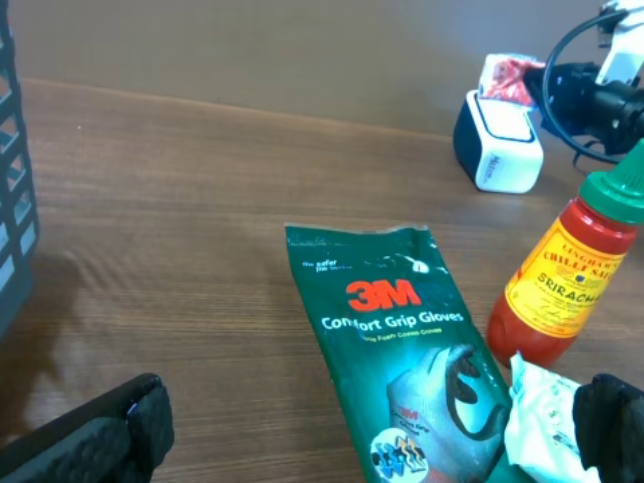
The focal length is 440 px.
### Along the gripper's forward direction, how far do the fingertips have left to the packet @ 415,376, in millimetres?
approx. 144 mm

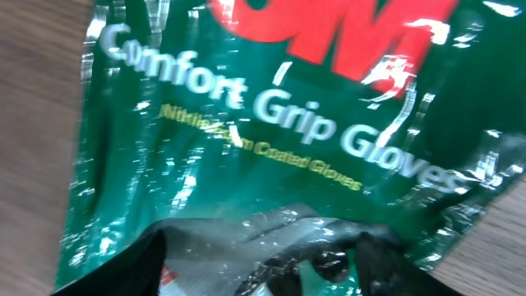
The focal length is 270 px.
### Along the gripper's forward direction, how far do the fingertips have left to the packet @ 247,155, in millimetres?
approx. 9 mm

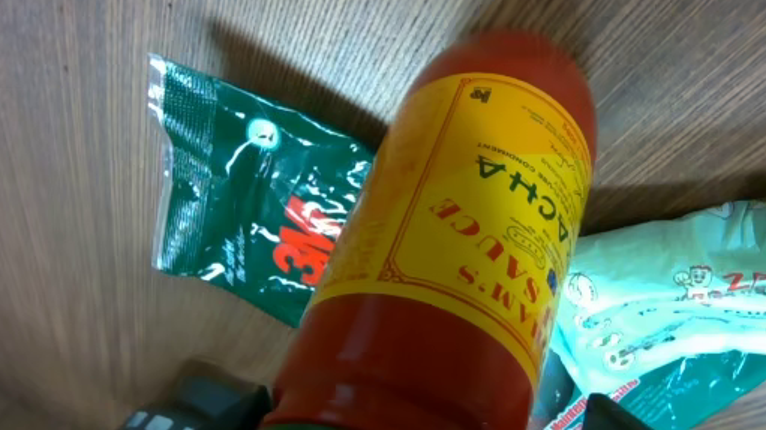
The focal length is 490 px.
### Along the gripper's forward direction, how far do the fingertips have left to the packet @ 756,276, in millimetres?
approx. 60 mm

